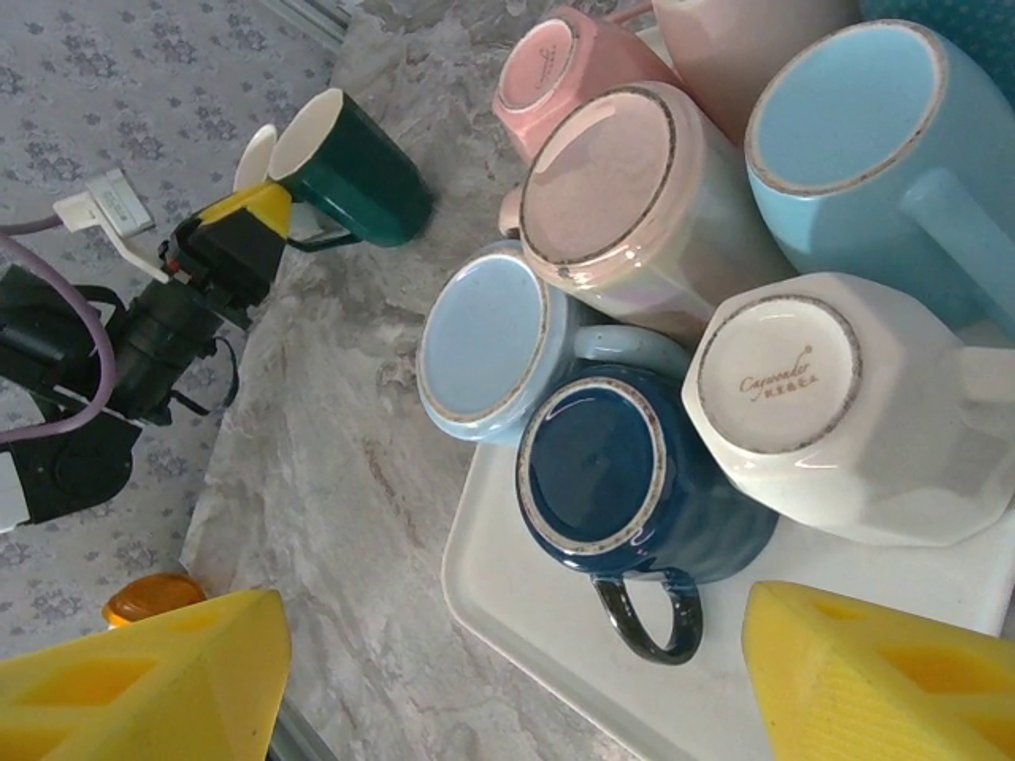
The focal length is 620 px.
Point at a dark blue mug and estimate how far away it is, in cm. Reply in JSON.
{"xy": [625, 498], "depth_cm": 22.9}
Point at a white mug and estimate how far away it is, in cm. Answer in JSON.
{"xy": [836, 400], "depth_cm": 15.8}
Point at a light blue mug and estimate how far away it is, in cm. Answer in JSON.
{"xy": [879, 146], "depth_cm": 17.6}
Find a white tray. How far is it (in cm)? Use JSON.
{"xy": [536, 611], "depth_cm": 34.8}
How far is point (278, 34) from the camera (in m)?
0.75
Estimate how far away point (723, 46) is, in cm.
24.9
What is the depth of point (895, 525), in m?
0.18
